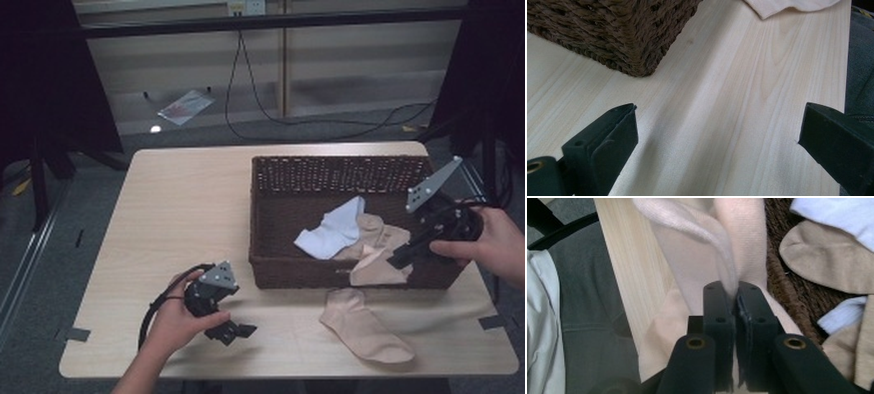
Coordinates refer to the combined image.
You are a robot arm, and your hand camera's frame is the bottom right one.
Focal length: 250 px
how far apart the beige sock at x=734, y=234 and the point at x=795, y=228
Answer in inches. I get 5.7 in.
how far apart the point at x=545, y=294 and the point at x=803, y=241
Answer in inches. I get 14.2 in.
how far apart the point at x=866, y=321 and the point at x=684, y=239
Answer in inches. I get 6.7 in.
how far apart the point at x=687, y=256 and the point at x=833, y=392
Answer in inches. I get 4.1 in.
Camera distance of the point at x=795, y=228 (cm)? Its depth is about 24.8 cm.
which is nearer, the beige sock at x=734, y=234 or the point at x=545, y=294 That's the beige sock at x=734, y=234.
